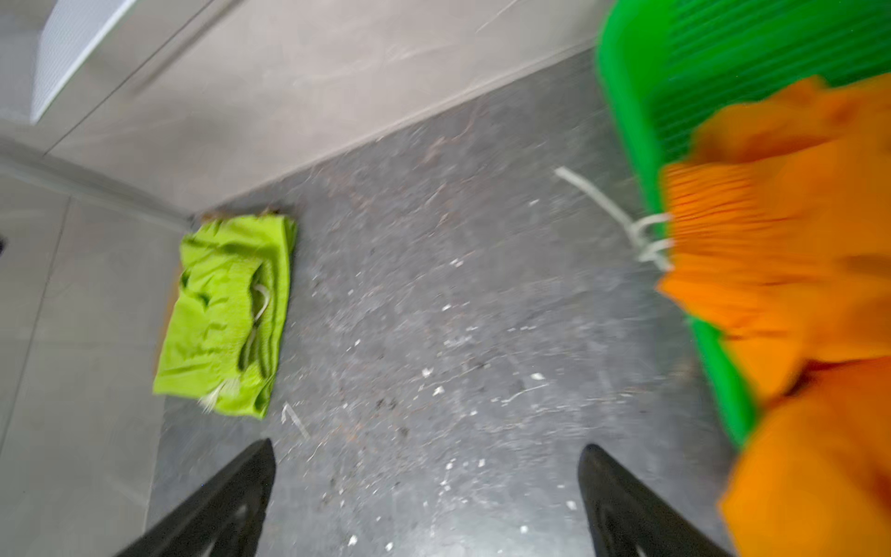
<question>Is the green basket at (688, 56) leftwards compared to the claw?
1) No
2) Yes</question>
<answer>1)</answer>
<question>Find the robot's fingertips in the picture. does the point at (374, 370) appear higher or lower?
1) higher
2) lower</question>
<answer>1)</answer>
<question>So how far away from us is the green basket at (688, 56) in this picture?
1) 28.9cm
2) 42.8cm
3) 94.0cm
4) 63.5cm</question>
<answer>1)</answer>
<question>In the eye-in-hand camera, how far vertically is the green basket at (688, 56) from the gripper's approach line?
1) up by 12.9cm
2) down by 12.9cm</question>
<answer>1)</answer>
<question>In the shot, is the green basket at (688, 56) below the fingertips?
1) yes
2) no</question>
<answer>2)</answer>
